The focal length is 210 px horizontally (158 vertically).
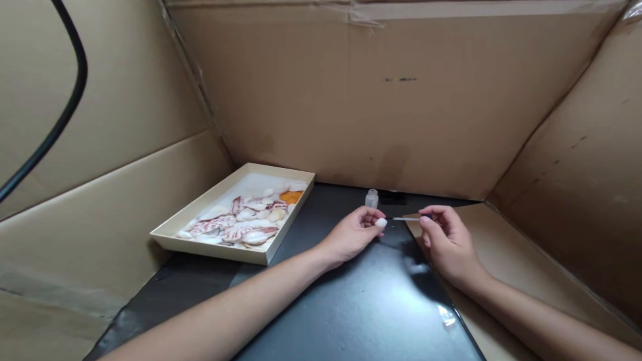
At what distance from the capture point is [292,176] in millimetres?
520

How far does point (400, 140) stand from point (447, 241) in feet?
0.763

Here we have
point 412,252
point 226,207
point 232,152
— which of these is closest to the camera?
point 412,252

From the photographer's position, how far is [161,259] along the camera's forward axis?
35.6 cm

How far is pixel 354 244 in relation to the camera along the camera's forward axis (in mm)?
278

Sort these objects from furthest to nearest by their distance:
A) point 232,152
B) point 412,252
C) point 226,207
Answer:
point 232,152 > point 226,207 > point 412,252

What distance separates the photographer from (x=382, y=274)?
0.298m

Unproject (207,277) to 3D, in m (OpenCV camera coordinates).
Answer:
(-0.152, 0.176, 0.326)

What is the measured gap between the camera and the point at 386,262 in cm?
31.4

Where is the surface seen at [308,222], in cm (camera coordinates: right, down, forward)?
(-2.3, 11.0, 42.9)

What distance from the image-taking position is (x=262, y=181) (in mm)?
503

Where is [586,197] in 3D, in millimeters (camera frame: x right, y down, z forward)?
(338, 30, 220)

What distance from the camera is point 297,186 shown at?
49.1 cm

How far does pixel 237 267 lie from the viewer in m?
0.334

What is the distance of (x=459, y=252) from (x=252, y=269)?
28.2cm

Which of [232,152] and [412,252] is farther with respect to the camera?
[232,152]

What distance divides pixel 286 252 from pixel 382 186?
0.811ft

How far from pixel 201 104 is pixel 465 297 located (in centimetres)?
55.1

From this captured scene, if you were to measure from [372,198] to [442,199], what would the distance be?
19.6 centimetres

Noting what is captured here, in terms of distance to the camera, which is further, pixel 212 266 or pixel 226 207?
pixel 226 207

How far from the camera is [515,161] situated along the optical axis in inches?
12.11

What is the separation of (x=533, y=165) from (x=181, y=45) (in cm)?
60.3
